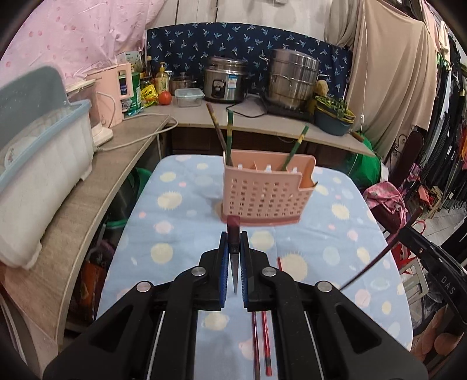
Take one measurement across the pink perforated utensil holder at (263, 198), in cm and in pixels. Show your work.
Real size ~ 15.8 cm
Opposite edges: (267, 225), (270, 152)
Size in pixels = sqrt((270 - 267)**2 + (225 - 152)**2) = 73 px
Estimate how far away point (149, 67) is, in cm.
84.2
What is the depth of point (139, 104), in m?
0.720
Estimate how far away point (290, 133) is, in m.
0.731
